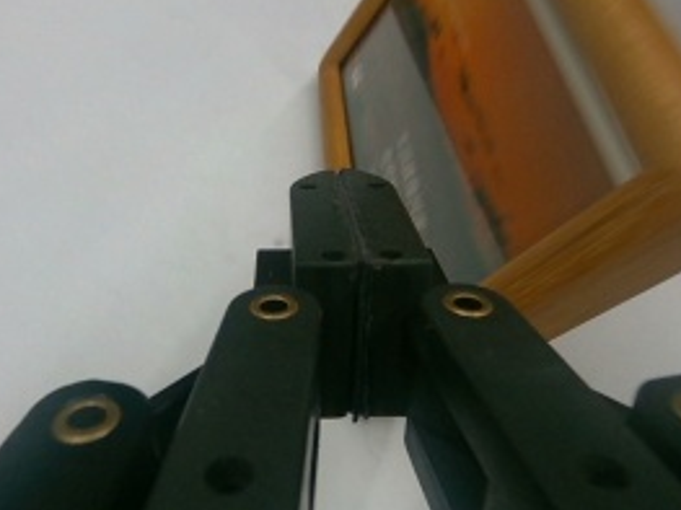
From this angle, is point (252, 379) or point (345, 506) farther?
point (345, 506)

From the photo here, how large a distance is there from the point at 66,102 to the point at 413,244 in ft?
0.74

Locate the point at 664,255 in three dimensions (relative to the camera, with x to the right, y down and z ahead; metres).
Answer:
(0.067, 0.000, 0.121)

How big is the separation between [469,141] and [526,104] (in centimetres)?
2.5

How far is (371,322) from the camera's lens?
87 mm

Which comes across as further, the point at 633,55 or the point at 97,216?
the point at 97,216

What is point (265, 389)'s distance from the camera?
2.47 inches

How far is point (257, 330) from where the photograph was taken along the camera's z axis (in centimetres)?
7.3

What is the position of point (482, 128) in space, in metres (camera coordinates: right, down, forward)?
(0.042, -0.037, 0.168)

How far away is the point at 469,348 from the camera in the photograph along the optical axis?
0.07 m

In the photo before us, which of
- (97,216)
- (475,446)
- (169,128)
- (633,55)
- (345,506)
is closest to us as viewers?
(475,446)

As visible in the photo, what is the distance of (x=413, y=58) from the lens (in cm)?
20.9

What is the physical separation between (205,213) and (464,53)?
0.12m

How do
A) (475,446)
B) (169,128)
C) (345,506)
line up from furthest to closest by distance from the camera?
1. (169,128)
2. (345,506)
3. (475,446)

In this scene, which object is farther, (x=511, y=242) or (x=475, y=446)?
(x=511, y=242)

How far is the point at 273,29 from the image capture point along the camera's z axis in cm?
30.6

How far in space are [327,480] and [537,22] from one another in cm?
14.5

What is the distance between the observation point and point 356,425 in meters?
0.18

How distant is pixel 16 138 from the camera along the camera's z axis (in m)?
0.24

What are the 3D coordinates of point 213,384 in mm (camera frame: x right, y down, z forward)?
(-14, 15, 63)

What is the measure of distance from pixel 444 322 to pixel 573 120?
7.6cm

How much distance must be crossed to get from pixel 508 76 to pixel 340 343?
4.32 inches

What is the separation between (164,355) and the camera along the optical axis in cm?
19.0
